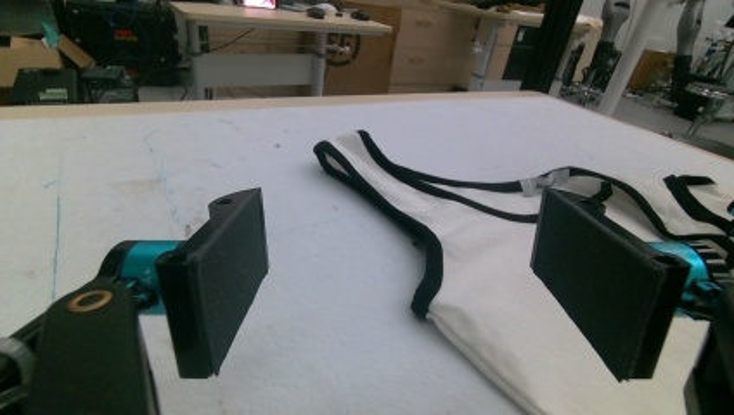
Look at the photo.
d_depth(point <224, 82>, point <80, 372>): 165.5 centimeters
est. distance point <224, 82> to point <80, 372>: 186.2 centimeters
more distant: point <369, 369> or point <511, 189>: Point <511, 189>
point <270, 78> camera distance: 181.3 centimeters
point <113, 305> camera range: 6.1 centimeters
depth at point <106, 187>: 22.8 centimeters
